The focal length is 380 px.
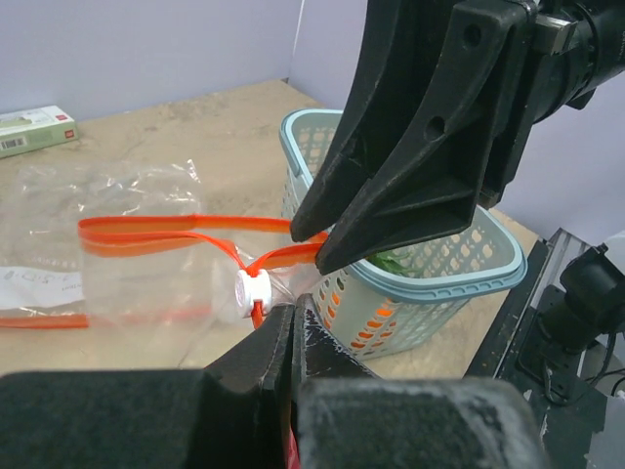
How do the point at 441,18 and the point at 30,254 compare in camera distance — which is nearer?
the point at 441,18

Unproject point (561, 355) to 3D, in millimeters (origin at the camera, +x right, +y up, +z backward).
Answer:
(325, -156, -500)

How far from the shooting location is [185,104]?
2.484 feet

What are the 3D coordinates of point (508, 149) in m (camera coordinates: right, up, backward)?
(0.081, 0.037, -0.161)

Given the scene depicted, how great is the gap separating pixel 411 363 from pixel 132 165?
1.621 feet

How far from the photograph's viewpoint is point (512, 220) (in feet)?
2.451

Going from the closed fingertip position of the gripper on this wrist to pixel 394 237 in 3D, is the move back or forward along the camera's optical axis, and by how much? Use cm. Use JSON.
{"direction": "forward", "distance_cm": 3.3}

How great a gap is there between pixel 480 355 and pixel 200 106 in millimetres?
669

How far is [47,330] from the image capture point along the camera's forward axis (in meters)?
0.373

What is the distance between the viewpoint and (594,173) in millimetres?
665

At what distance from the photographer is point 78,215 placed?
48.8 centimetres

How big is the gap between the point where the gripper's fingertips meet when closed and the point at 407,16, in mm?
122

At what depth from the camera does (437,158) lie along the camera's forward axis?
15.7cm

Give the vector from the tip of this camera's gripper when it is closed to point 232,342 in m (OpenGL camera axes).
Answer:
(-0.085, -0.090, -0.267)

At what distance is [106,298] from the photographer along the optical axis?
39.5 centimetres

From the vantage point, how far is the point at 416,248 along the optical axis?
1.668 ft

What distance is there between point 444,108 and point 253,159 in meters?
0.569

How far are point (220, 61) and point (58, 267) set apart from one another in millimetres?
564

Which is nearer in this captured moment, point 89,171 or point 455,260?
point 455,260

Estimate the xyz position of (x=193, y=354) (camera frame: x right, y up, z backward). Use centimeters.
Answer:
(-12.9, -12.1, -39.5)

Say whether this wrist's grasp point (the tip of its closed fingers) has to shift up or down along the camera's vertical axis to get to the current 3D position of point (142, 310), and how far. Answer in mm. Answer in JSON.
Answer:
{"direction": "down", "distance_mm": 53}

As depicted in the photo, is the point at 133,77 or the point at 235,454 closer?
the point at 235,454

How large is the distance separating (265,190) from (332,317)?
0.302 meters

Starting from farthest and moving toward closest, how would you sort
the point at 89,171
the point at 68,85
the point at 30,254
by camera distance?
the point at 68,85, the point at 89,171, the point at 30,254

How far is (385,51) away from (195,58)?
27.66 inches

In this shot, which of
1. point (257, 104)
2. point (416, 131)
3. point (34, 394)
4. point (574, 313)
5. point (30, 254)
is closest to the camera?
point (34, 394)

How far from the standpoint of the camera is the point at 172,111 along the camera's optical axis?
724 mm
